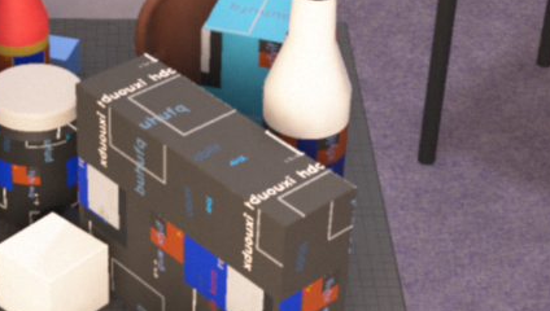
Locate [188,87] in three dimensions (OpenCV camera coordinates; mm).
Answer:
(-57, -45, 996)

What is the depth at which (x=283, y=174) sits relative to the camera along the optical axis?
922 millimetres

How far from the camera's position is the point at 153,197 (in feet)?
3.202

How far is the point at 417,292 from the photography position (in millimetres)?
2076

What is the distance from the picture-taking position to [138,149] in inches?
38.09

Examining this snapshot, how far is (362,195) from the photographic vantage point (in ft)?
3.838

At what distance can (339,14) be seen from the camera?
2.686 m

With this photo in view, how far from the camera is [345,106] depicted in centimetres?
103.0

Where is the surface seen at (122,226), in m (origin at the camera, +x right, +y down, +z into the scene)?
(-0.102, 0.048, 1.019)

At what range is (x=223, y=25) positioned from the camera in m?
1.137

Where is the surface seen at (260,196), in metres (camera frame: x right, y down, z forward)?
(-0.009, 0.024, 0.903)

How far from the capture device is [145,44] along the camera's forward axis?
1236 mm
